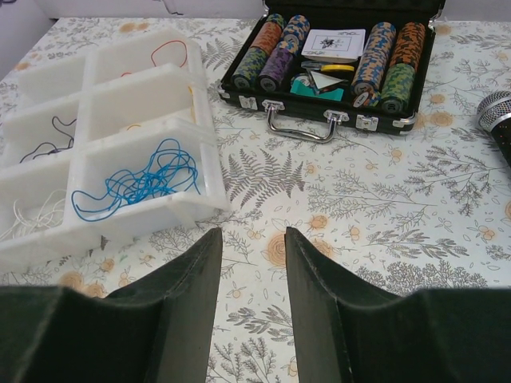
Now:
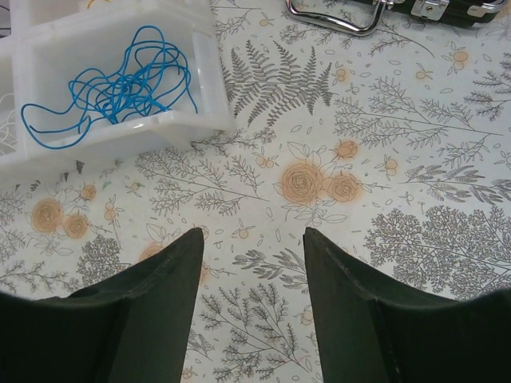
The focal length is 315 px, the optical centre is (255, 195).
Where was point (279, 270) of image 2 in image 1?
[267, 324]
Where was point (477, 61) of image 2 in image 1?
[408, 155]
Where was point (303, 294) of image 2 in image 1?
[288, 345]
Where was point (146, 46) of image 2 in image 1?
[166, 153]
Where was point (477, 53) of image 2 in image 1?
[407, 150]
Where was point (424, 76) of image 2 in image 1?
[372, 167]
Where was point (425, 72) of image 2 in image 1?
[372, 164]
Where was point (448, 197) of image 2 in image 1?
[403, 255]
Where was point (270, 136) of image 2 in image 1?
[258, 214]
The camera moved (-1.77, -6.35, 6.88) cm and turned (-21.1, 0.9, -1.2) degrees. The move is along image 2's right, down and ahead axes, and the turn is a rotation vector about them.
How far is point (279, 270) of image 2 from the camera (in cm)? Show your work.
Same point in image 1: (267, 324)
Lens distortion: small
Without the rotation = (267, 324) rotated by (21.1, -0.9, 1.2) degrees = (260, 202)
Shift in y = 202 - 270 = -68 px
Pixels from centre = 202 - 195 = 7 px
Depth = (focal length * move down - pixels from centre * move ahead) / shift = (315 * (-6.35) - 7 * 6.88) / (-68) = (-2000.25 - 48.16) / (-68) = -2048.41 / (-68) = 30.1 cm
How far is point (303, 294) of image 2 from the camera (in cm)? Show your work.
Same point in image 1: (288, 345)
Lens distortion: small
Without the rotation = (288, 345) rotated by (21.1, -0.9, 1.2) degrees = (278, 219)
Shift in y = 219 - 294 = -75 px
Pixels from centre = 219 - 195 = 24 px
Depth = (focal length * move down - pixels from centre * move ahead) / shift = (315 * (-6.35) - 24 * 6.88) / (-75) = (-2000.25 - 165.12) / (-75) = -2165.37 / (-75) = 28.9 cm
